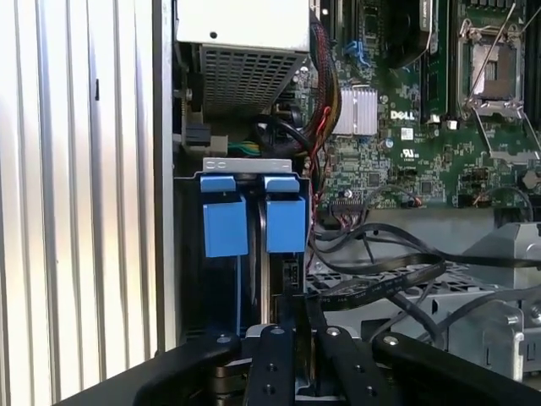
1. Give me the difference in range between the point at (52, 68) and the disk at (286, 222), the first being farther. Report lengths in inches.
Looks like 4.5 inches.
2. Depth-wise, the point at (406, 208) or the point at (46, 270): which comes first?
The point at (46, 270), it seems.
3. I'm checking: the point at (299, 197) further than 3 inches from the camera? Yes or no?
yes
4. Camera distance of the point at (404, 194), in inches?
It's about 13.1 inches away.
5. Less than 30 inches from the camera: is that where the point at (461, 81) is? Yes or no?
yes
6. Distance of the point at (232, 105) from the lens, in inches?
Roughly 9.8 inches.
